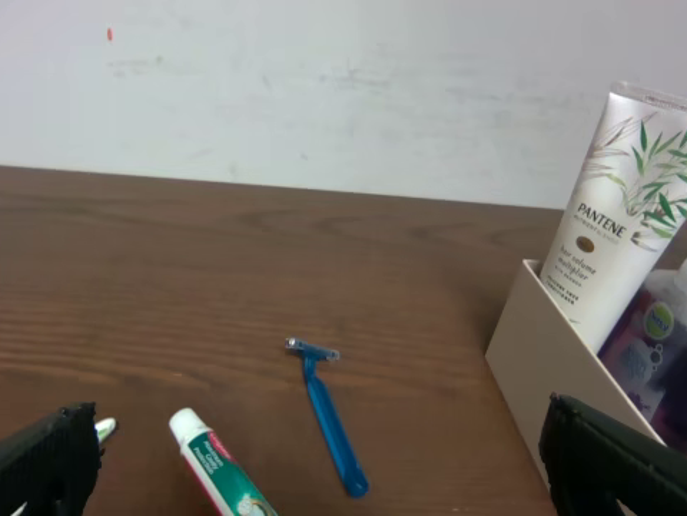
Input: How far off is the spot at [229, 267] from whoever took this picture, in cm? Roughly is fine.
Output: approx. 44 cm
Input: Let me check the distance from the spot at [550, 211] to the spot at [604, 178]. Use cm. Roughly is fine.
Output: approx. 41 cm
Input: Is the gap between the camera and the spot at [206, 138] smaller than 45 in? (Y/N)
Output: Y
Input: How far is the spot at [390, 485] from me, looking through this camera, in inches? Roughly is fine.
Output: approx. 11 in
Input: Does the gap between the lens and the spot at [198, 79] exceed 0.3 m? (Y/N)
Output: Y
